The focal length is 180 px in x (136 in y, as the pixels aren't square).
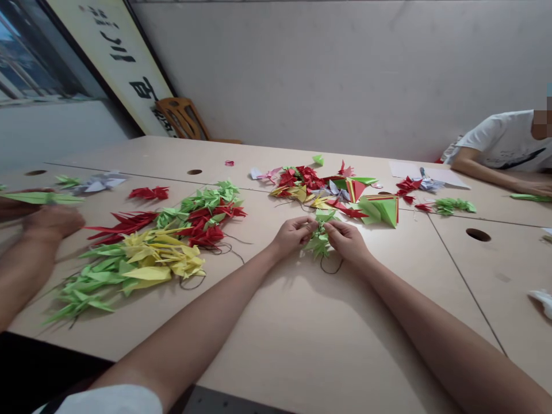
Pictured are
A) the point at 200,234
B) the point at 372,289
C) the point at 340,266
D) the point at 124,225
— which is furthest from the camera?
the point at 124,225

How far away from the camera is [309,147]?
6.505ft

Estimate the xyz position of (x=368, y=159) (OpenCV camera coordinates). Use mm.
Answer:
(475, -317, 866)

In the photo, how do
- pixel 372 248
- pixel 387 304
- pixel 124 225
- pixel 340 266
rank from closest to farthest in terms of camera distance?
pixel 387 304, pixel 340 266, pixel 372 248, pixel 124 225

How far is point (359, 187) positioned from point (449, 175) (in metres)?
0.493

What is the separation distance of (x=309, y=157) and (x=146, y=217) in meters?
0.676

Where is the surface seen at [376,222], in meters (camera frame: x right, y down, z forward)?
(0.278, 0.057, 0.463)

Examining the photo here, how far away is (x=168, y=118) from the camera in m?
1.977

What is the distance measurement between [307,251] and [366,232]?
0.566 feet

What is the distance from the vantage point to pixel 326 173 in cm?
77.4

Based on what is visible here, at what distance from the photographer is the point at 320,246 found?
0.367 meters

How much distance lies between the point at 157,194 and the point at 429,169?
110.3 cm

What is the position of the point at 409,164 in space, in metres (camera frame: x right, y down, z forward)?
(0.662, -0.276, 0.811)

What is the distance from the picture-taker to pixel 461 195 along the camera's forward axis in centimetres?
56.9

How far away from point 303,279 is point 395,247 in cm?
23.8

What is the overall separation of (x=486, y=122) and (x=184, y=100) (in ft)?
7.985

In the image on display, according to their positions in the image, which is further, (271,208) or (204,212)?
(271,208)

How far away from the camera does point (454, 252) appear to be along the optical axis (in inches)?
14.55

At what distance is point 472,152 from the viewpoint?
721mm

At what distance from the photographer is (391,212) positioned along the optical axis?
0.444 meters

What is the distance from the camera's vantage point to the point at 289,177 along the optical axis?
2.038ft

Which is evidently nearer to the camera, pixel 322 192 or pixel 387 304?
pixel 387 304

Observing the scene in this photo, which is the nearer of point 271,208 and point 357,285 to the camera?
point 357,285
